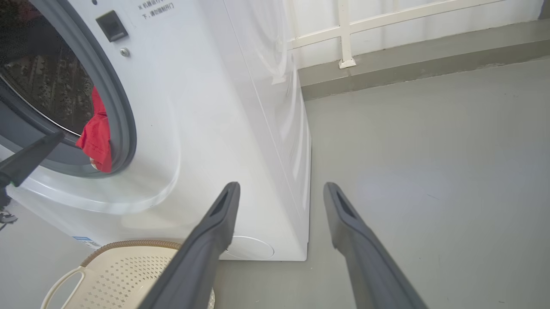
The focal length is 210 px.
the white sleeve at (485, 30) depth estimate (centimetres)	White sleeve not visible.
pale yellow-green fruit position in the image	Pale yellow-green fruit not found.
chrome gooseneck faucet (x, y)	Chrome gooseneck faucet not found.
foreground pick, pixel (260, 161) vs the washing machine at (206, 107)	washing machine at (206, 107)
